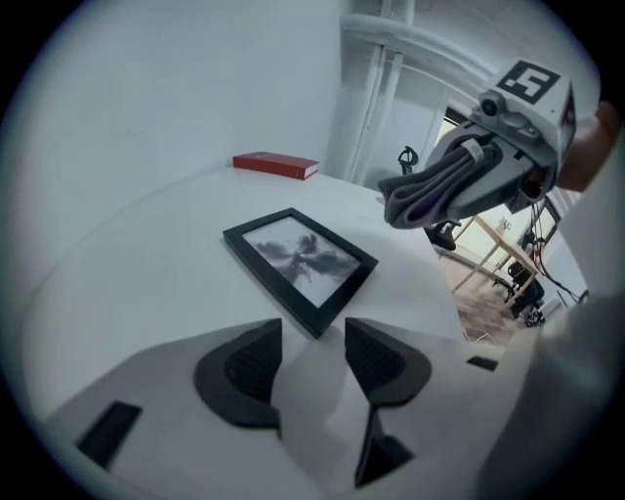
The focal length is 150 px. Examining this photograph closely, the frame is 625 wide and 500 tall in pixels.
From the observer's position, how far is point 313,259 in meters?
0.161

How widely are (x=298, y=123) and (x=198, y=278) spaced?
95.9 centimetres

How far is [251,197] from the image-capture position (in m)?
0.260

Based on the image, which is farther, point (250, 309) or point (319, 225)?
point (319, 225)

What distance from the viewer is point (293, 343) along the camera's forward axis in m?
0.099

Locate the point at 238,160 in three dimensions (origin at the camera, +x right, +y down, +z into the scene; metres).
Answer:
(-0.241, -0.280, 0.399)

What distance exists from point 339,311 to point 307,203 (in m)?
0.219

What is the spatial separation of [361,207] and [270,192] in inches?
7.93

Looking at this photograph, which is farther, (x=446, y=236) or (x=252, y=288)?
(x=446, y=236)

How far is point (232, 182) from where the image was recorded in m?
0.311

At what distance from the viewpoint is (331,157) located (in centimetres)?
159.2

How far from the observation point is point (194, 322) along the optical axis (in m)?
0.092

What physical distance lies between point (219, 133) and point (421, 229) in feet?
2.013

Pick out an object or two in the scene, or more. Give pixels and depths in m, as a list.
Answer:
- red book [275, 164]: 0.386 m

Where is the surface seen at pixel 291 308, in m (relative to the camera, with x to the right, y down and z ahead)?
(-0.018, 0.048, 0.112)

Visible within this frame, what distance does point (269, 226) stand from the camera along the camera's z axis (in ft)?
0.630

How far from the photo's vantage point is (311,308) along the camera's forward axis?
0.113m
